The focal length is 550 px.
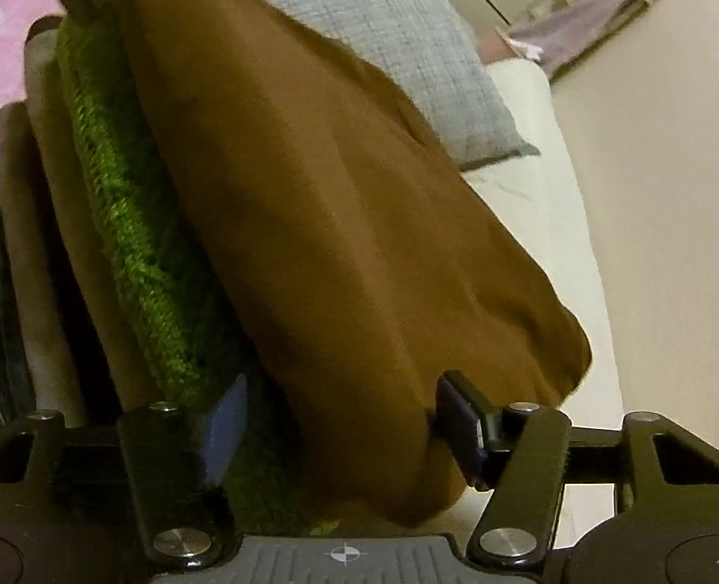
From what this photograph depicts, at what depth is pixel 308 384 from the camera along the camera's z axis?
4.80 inches

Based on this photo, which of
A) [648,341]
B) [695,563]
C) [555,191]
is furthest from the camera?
[555,191]

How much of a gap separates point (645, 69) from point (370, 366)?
1312mm

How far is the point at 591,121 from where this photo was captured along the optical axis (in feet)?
3.770

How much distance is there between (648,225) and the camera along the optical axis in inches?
30.80

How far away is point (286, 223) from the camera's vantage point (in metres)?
0.125

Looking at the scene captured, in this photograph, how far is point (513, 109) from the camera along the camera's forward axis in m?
1.003

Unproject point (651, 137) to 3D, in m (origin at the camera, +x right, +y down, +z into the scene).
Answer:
(0.567, -0.285, 0.931)

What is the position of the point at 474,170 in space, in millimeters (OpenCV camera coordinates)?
(182, -190, 847)

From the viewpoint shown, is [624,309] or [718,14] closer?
[624,309]

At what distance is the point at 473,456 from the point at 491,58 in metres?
1.571

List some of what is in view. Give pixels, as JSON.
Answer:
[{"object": "green knit", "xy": [139, 227]}, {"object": "brown garment", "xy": [317, 182]}]

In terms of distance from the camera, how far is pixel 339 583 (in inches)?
2.11

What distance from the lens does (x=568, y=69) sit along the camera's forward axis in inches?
57.18

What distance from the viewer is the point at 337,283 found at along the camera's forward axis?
124mm

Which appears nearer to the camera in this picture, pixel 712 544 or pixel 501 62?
pixel 712 544

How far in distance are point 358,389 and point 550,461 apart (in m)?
0.054

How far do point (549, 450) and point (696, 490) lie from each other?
0.084 feet
